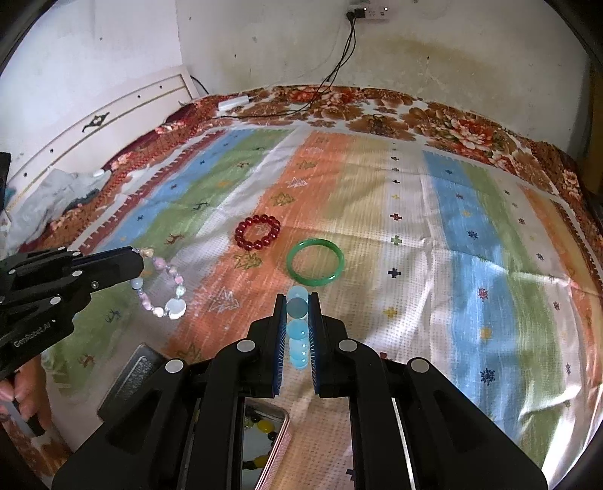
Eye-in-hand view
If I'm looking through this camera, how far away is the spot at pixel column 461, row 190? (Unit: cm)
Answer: 40.1 cm
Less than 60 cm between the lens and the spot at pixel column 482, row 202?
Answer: yes
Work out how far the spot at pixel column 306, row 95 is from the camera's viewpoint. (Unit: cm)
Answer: 82.3 cm
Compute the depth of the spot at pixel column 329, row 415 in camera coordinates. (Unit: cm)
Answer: 16.5 cm
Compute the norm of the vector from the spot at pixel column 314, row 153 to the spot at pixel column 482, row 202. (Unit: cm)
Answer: 40.0 cm
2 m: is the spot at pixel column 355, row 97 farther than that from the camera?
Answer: no
